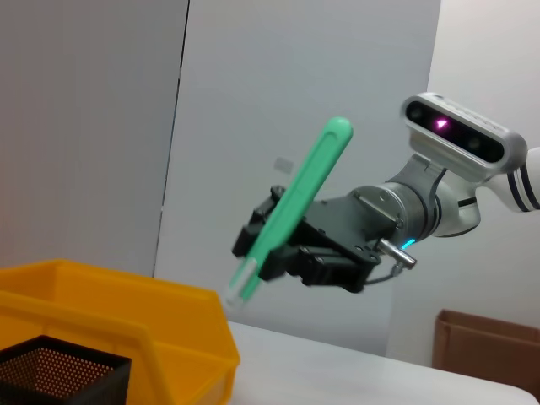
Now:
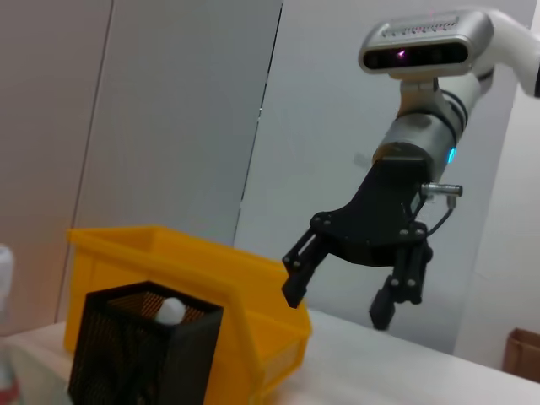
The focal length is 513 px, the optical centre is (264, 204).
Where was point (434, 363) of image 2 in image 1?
[368, 369]
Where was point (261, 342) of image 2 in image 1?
[186, 377]
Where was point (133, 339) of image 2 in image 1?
out of view
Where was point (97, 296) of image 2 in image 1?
out of view
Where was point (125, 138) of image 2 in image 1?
[15, 164]
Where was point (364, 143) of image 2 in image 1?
[283, 149]
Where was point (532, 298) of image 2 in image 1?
[456, 280]
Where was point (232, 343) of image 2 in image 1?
[147, 394]
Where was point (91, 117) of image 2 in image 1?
out of view
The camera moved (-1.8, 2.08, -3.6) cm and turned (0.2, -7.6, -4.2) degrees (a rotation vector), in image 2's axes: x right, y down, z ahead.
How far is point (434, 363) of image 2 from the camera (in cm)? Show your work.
In image 1: (368, 369)
Lens distortion: small
With the camera's turn undone = (368, 369) rotated by (-0.2, 7.6, 4.2) degrees = (428, 387)
Shift in y = 387 - 363 = 24 px
Pixels from centre = 387 - 204 = 183 px
Depth = (focal length * move down - pixels from centre * move ahead) / shift = (513 * 2.08 - 183 * (-3.6)) / 24 = (1067.04 - (-658.8)) / 24 = 1725.84 / 24 = 71.9 cm
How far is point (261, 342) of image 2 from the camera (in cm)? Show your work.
In image 1: (186, 377)
Lens distortion: small
With the camera's turn undone = (186, 377) rotated by (-0.2, 7.6, 4.2) degrees = (242, 373)
Shift in y = 373 - 342 = 31 px
Pixels from centre = 373 - 204 = 169 px
Depth = (focal length * move down - pixels from centre * move ahead) / shift = (513 * 2.08 - 169 * (-3.6)) / 31 = (1067.04 - (-608.4)) / 31 = 1675.44 / 31 = 54.0 cm
